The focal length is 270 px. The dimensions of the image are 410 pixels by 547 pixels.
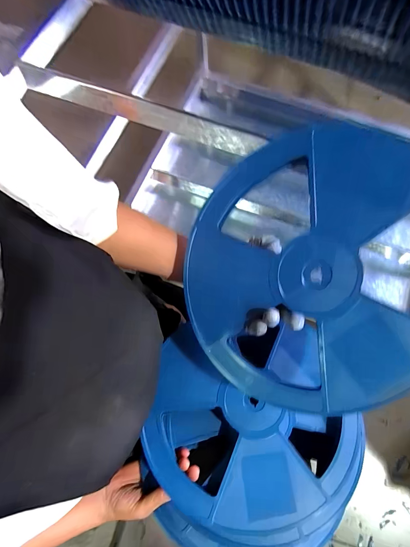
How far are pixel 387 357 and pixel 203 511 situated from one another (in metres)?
0.29

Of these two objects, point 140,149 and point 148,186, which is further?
point 140,149

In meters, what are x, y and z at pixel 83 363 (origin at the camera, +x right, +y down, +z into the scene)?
(-0.106, 0.087, 0.241)

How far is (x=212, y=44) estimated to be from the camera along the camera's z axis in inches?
64.96

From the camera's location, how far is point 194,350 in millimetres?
407

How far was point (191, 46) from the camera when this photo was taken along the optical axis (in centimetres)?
134.0

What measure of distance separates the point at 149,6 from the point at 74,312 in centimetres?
63.6

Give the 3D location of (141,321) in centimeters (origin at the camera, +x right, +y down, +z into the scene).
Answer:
(-6.9, 6.4, 30.9)

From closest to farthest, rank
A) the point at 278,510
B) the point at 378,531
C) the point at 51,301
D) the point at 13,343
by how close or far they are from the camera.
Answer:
the point at 13,343, the point at 51,301, the point at 278,510, the point at 378,531

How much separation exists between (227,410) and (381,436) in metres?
0.72

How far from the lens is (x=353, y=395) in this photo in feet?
0.86

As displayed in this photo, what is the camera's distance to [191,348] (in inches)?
16.16

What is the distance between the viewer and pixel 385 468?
0.65 meters

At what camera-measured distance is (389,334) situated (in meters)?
0.26

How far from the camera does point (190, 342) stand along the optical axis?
1.367 feet

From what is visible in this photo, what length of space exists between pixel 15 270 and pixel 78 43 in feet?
2.20

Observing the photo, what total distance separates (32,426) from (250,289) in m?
0.25

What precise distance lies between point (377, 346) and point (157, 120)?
456 millimetres

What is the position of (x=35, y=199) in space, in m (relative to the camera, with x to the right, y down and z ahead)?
(-0.123, -0.045, 0.236)

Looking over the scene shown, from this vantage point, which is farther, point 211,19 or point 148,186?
point 148,186

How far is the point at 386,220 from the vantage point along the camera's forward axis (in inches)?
11.74

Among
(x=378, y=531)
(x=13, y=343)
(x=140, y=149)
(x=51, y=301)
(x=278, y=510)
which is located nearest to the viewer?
(x=13, y=343)

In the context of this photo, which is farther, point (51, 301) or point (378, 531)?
point (378, 531)
